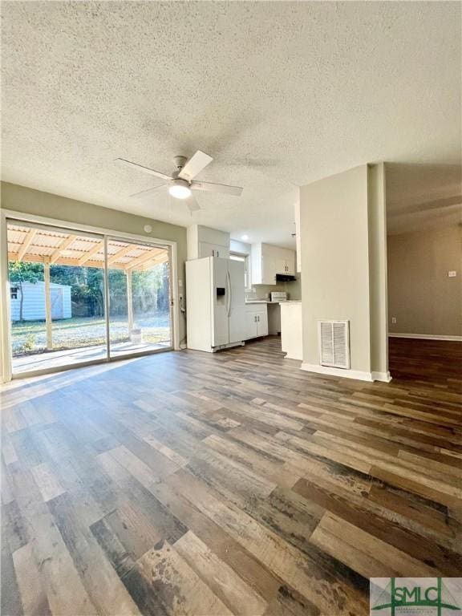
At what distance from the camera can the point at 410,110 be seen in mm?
2062

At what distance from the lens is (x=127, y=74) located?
1.68 meters

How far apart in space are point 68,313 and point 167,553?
13.1 ft

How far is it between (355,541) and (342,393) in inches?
66.8

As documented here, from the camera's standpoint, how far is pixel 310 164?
2.87m

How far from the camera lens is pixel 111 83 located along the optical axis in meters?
1.74

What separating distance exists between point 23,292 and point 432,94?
509 cm

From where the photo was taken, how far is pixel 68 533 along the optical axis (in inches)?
41.6

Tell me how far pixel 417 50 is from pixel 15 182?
440cm

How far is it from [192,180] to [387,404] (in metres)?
3.02

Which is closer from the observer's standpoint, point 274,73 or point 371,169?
point 274,73

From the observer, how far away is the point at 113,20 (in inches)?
53.3

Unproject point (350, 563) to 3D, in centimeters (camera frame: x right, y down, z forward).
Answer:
(45, 96, 90)

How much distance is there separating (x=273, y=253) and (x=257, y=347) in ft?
10.6

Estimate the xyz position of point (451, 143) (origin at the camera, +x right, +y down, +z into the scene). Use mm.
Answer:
(2362, -1753, 2553)

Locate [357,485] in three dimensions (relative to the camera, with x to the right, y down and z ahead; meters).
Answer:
(0.68, 0.96, 1.29)

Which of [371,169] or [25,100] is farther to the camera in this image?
[371,169]

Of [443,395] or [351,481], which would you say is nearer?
[351,481]

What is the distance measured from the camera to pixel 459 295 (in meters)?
5.37

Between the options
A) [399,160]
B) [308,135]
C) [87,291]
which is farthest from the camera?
[87,291]

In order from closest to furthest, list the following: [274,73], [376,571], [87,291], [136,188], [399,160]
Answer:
[376,571]
[274,73]
[399,160]
[136,188]
[87,291]

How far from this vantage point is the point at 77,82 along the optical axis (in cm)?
173

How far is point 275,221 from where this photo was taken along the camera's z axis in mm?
5035
